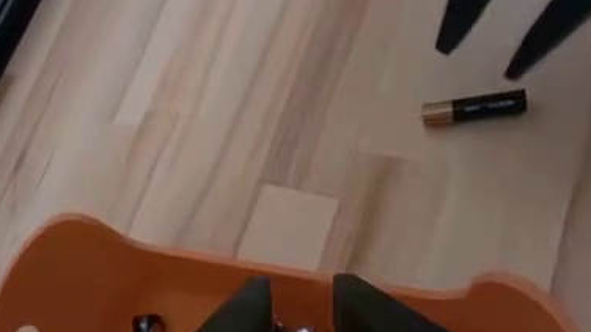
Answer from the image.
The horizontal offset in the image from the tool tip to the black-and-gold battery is 89 mm to the right.
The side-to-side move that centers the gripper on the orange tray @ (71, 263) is 85 mm to the left.
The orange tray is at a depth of 214 mm.
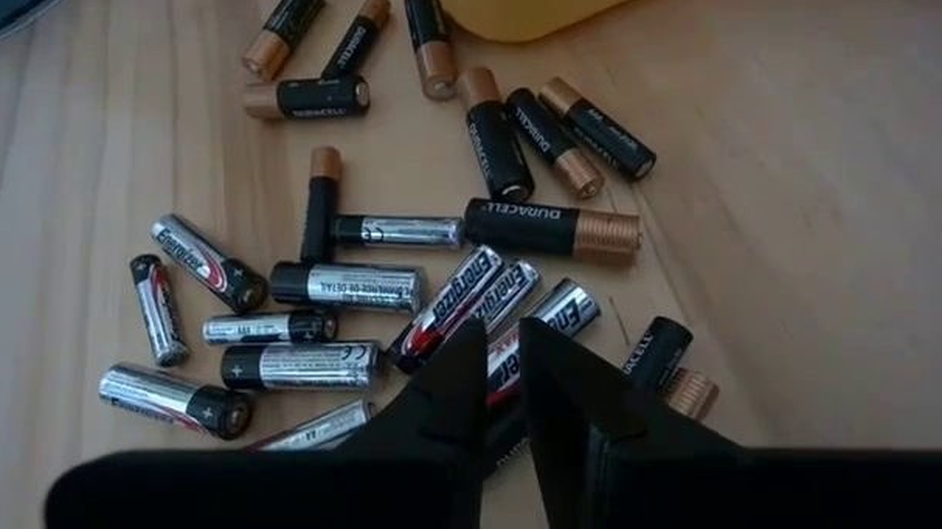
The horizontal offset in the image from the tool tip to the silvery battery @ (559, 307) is 19 mm to the right.
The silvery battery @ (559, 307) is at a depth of 132 mm.
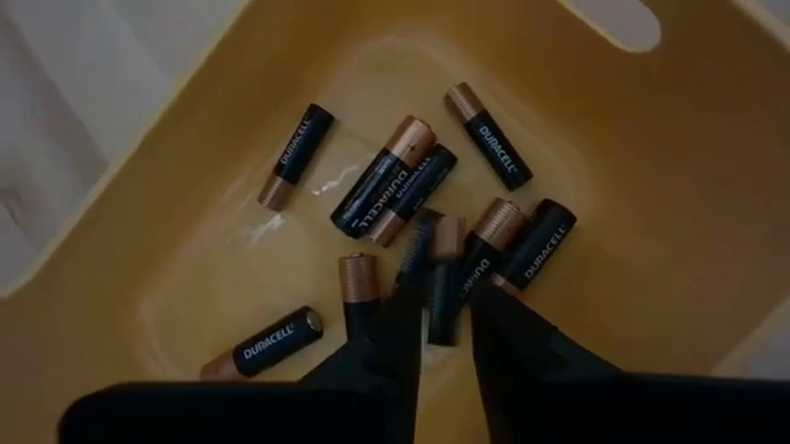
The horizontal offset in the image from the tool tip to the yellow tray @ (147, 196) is 94 mm to the left.
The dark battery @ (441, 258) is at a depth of 142 mm.
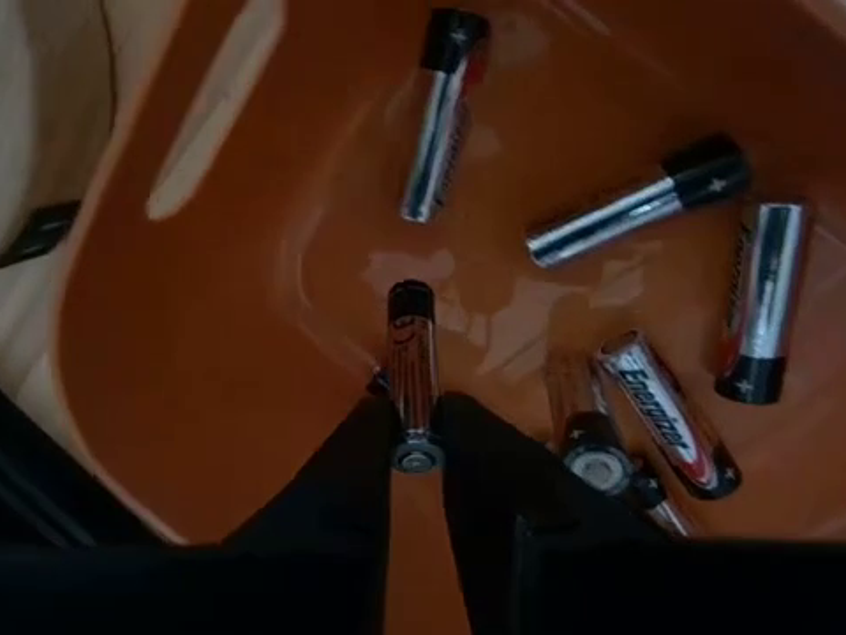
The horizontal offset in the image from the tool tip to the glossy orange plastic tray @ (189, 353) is 50 mm to the left.
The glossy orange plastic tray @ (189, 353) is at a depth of 140 mm.
